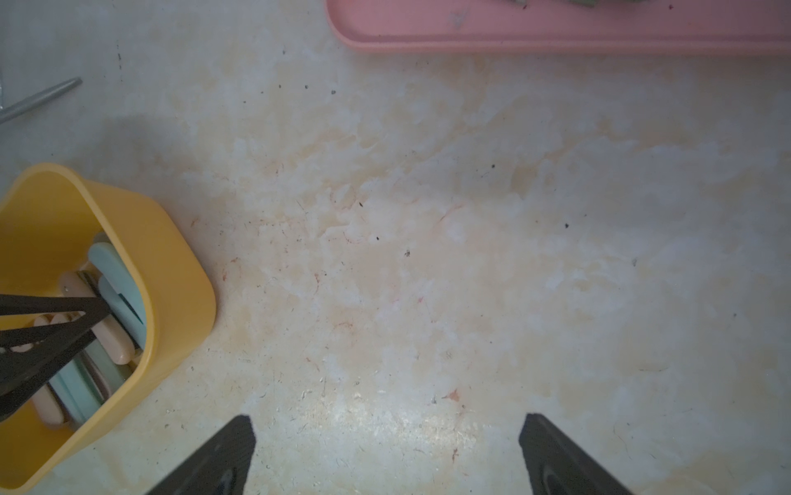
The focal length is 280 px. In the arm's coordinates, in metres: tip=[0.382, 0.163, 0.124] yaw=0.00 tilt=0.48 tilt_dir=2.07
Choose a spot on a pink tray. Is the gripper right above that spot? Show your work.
Pink tray: at (652, 26)
Going straight down, the gripper lands at: (428, 329)
Error right in the image ≈ 0.127 m
Error up in the image ≈ 0.177 m
Image right, in the arm's axes = (cos(yaw), sin(yaw)) = (cos(0.00), sin(0.00)) = (1.000, 0.000)
Image up, in the arm's axes = (-sin(yaw), cos(yaw)) = (0.000, 1.000)
Move = error right * image right + error up * image up = 0.127 * (1.000, 0.000) + 0.177 * (0.000, 1.000) = (0.127, 0.177) m
Target = tip + move = (0.382, 0.163) + (0.127, 0.177) = (0.509, 0.340) m
Distance to move = sqrt(0.127^2 + 0.177^2) = 0.218 m
Lined up (within 0.02 m)? 0.218 >= 0.02, so no
